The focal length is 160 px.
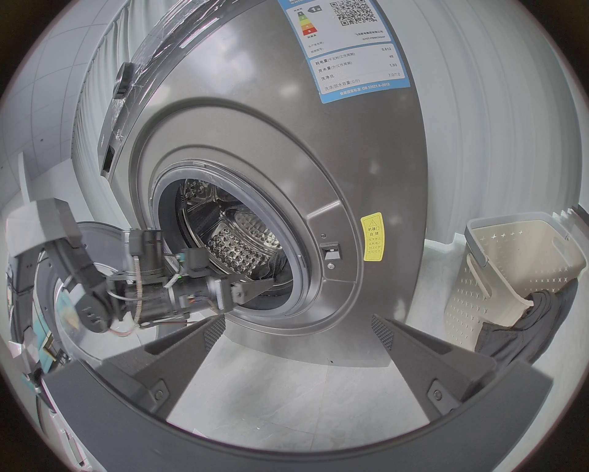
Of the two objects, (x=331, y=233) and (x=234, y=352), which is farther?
(x=234, y=352)

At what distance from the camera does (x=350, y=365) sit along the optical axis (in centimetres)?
37.9

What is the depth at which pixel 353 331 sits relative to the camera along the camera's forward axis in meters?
0.25

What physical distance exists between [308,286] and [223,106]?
23.5 cm

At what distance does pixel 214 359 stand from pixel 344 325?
642 millimetres

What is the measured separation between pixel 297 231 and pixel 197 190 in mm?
479

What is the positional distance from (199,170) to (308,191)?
0.13m

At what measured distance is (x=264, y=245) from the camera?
623 mm

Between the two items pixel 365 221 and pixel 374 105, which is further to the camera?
pixel 365 221

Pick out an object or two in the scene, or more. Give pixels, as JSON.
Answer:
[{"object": "dark garment", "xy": [528, 326]}, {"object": "cream laundry basket", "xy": [522, 246]}, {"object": "pale floor", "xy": [294, 394]}]

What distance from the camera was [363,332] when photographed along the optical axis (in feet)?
0.80

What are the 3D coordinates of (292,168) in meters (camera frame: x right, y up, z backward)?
(-0.002, 0.060, -0.135)

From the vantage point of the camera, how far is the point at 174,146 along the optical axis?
15.6 centimetres

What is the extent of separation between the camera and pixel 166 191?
0.697 feet

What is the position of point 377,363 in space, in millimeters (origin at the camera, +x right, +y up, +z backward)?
(229, -356, -334)

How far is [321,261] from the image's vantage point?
0.19 meters

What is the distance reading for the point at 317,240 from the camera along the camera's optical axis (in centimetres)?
17.4

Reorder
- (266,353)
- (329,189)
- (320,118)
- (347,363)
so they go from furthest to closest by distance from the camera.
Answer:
(266,353) → (347,363) → (329,189) → (320,118)
